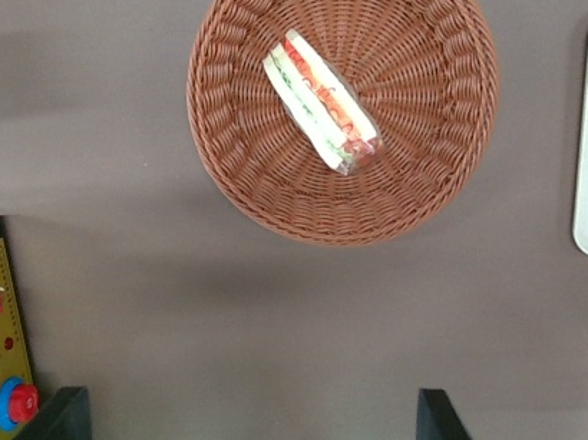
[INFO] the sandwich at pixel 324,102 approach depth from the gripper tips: 13 in
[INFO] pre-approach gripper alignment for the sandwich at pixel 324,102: 1 in right / 4 in up
